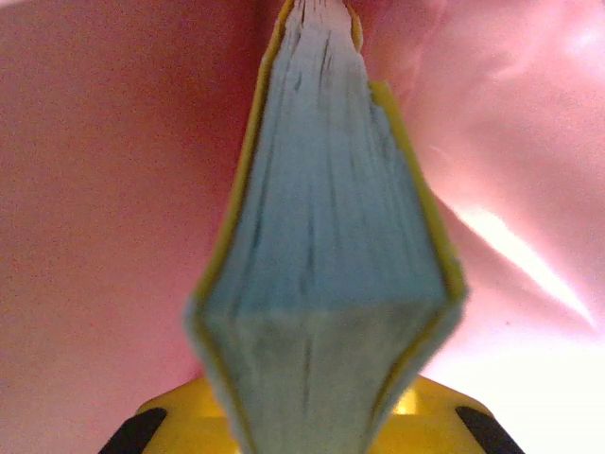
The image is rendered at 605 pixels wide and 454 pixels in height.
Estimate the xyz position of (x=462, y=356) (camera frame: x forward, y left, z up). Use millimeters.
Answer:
(198, -86, -68)

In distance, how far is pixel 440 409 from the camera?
6.2 centimetres

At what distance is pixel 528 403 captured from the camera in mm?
170

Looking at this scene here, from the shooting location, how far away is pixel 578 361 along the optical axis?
153mm

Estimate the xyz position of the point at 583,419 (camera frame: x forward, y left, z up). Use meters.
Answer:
(0.152, -0.116, -0.078)

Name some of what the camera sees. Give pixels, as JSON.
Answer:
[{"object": "yellow-covered book", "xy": [327, 246]}]

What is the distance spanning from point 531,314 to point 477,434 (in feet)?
0.448

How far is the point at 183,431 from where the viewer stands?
0.188 ft

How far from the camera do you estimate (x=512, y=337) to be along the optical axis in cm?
17.5

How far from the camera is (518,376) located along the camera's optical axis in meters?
0.174

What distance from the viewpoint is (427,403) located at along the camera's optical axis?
0.211ft

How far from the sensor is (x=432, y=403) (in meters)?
0.064
